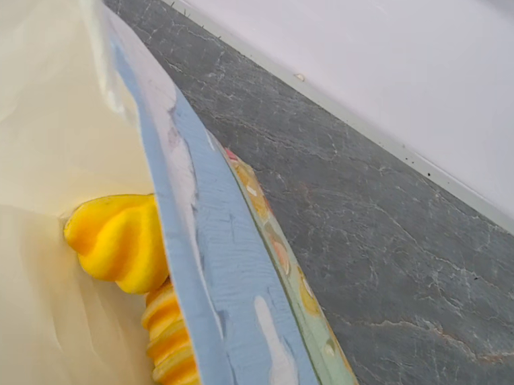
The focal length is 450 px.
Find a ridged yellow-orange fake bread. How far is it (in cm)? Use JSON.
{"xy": [112, 228], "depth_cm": 28.3}
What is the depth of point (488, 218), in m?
0.499
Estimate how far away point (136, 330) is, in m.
0.326
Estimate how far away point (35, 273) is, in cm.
30.7
